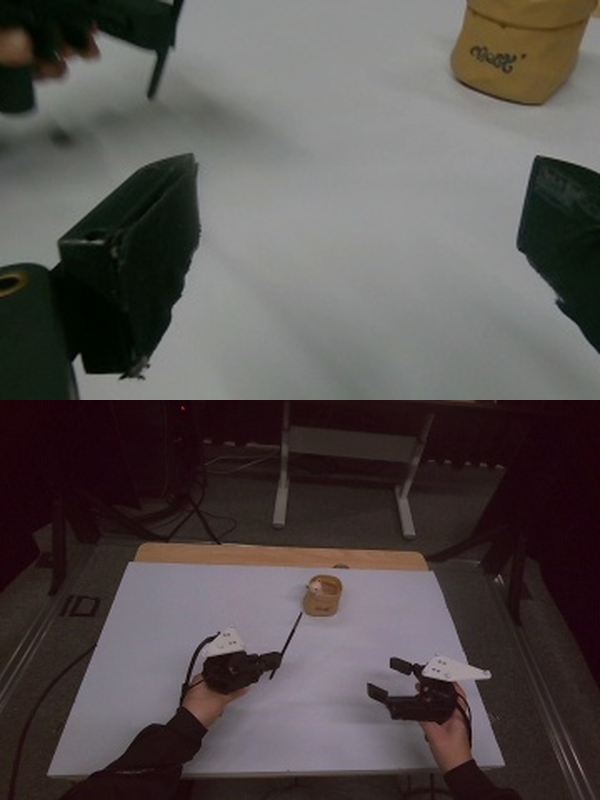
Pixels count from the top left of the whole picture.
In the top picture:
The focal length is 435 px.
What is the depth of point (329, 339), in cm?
19.5
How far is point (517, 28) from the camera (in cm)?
27.1
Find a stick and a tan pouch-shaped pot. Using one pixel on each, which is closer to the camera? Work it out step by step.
Stick: pixel (178, 2), depth ≈ 22.7 cm
Tan pouch-shaped pot: pixel (525, 28), depth ≈ 26.8 cm
Comparison: 22.7 < 26.8
Closer: stick
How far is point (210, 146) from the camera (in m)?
0.315
